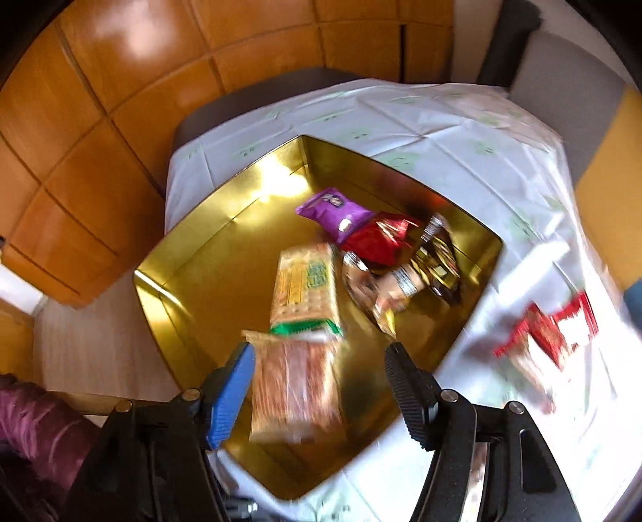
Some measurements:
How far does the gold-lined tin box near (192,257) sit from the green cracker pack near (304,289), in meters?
About 0.171 meters

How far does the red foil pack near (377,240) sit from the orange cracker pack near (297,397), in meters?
About 0.152 meters

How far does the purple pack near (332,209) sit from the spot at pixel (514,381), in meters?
About 0.256 meters

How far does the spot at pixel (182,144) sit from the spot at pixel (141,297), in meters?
About 0.458 meters

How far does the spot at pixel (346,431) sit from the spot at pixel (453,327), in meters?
About 0.126 meters

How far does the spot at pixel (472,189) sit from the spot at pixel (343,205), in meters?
About 0.189 meters

